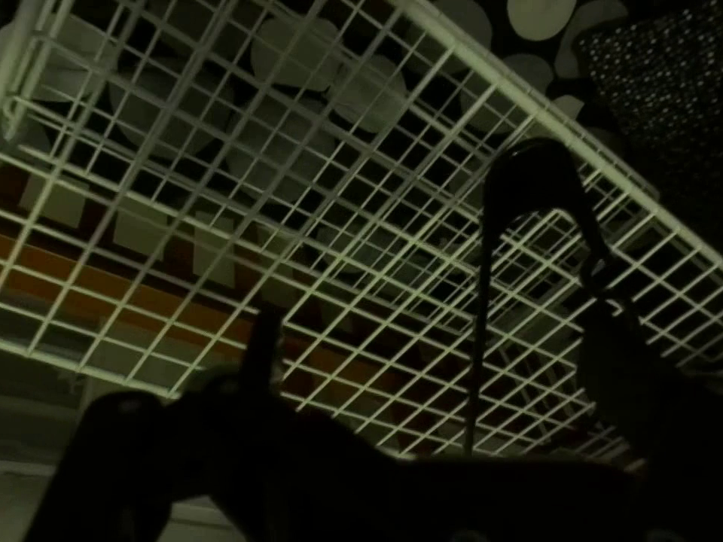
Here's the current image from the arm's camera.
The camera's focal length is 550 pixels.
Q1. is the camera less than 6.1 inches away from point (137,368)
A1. no

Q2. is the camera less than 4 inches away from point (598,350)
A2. no

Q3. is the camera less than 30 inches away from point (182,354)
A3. yes

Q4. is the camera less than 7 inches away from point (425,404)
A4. no

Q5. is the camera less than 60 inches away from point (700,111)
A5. yes

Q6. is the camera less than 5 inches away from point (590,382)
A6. no

